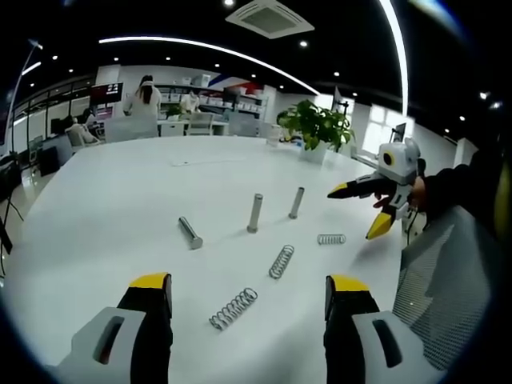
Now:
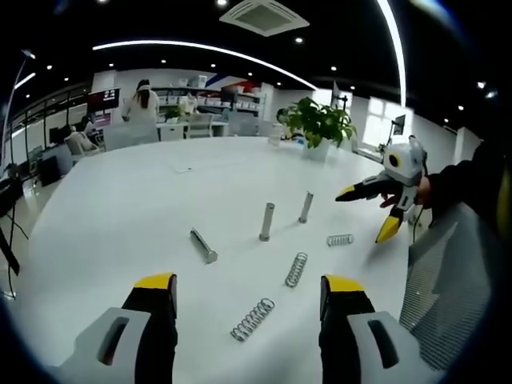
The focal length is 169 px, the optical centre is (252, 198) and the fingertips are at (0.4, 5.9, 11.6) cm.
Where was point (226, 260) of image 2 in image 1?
[213, 248]
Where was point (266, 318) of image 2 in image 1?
[247, 308]
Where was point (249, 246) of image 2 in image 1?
[236, 237]
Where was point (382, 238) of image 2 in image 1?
[373, 233]
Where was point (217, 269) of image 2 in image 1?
[203, 256]
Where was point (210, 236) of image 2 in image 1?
[199, 225]
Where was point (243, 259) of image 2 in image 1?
[229, 248]
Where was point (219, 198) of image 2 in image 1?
[212, 192]
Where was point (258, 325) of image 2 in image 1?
[238, 315]
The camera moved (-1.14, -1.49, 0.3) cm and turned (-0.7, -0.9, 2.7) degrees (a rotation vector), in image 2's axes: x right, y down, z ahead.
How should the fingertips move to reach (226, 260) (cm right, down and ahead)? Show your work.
In image 1: (213, 248)
Lens distortion: small
Without the rotation = (213, 248) rotated by (0.7, 0.9, -2.7) degrees = (218, 247)
Parallax in y = 247 - 260 = -13 px
Pixels from centre = 247 - 198 = 49 px
Depth = (focal length * move down - pixels from centre * move ahead) / parallax = (169 * (-1.49) - 49 * 0.3) / (-13) = (-251.81 - 14.7) / (-13) = -266.51 / (-13) = 20.5 cm
Right of the camera: about -3.3 cm
Down from the camera: about 8.0 cm
Offset = (right, down, depth) - fingertips = (-3.3, 8.0, 20.5) - (0.4, 5.9, 11.6) = (-3.7, 2.1, 8.9) cm
Between the fingers? no
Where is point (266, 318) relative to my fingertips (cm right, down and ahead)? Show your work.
In image 1: (247, 308)
Lens distortion: too large to triangulate
Depth by eye: about 13.8 cm
Right of the camera: about 1.3 cm
Down from the camera: about 11.9 cm
Offset = (right, down, depth) - fingertips = (1.3, 11.9, 13.8) - (0.4, 5.9, 11.6) = (0.9, 6.0, 2.2) cm
Between the fingers? no
